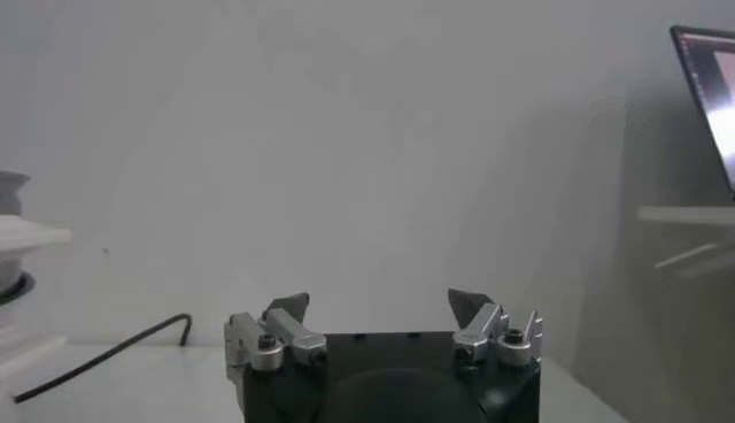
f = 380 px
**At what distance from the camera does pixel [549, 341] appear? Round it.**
Roughly 0.57 meters.

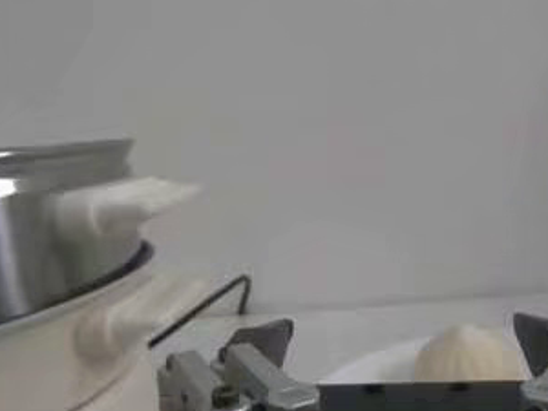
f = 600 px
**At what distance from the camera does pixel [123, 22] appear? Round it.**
Roughly 0.71 meters.

